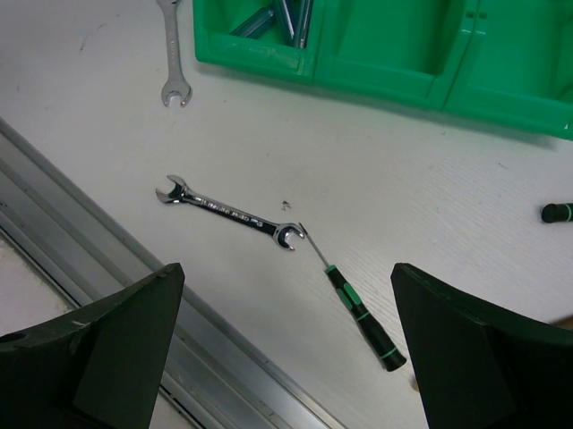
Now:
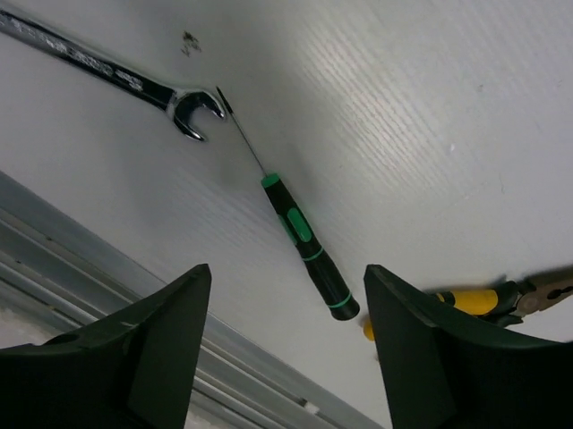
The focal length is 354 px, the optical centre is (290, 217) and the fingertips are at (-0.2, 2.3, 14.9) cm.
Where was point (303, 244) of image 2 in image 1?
[356, 306]
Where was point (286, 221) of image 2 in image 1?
[343, 291]
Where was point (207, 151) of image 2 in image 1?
[294, 257]
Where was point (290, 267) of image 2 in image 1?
[349, 331]
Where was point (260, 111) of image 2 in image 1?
[322, 233]
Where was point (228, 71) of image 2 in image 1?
[305, 215]
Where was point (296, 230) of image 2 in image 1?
[350, 295]
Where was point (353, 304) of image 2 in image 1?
[398, 354]
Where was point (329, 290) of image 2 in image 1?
[378, 342]
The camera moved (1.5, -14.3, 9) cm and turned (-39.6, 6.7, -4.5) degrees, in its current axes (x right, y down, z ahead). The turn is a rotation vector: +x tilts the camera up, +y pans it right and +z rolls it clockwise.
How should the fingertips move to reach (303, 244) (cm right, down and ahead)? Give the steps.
Match in image 1: (356, 306)
Lens distortion: small
Without the rotation = (356, 306) rotated by (39.6, -6.7, 4.5) degrees = (318, 53)
Parallax in y = 53 - 244 = -191 px
Pixels from centre = 53 - 217 = -164 px
Depth = (focal length * move down - pixels from centre * move ahead) / parallax = (354 * (-14.3) - (-164) * 9) / (-191) = (-5062.2 - (-1476)) / (-191) = -3586.2 / (-191) = 18.8 cm
Right of the camera = (x - centre x) * depth / focal length = (303 - 290) * 18.8 / 354 = 0.7 cm
Down from the camera = (y - centre y) * depth / focal length = (244 - 217) * 18.8 / 354 = 1.4 cm
From the fingertips = (right, down, depth) - fingertips = (0.7, 1.4, 18.8) - (-0.2, 2.3, 14.9) = (0.9, -0.9, 3.9) cm
If I closed now, would that point be between the fingertips? no
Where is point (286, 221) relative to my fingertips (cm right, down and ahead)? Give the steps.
Match in image 1: (343, 291)
Lens distortion: small
Without the rotation = (343, 291) rotated by (39.6, -6.7, 4.5) degrees = (307, 34)
Parallax in y = 34 - 221 = -187 px
Pixels from centre = 34 - 217 = -183 px
Depth = (focal length * move down - pixels from centre * move ahead) / parallax = (354 * (-14.3) - (-183) * 9) / (-187) = (-5062.2 - (-1647)) / (-187) = -3415.2 / (-187) = 18.3 cm
Right of the camera = (x - centre x) * depth / focal length = (286 - 290) * 18.3 / 354 = -0.2 cm
Down from the camera = (y - centre y) * depth / focal length = (221 - 217) * 18.3 / 354 = 0.2 cm
From the fingertips = (right, down, depth) - fingertips = (-0.2, 0.2, 18.3) - (-0.2, 2.3, 14.9) = (0.0, -2.1, 3.4) cm
If I closed now, would that point be between the fingertips? no
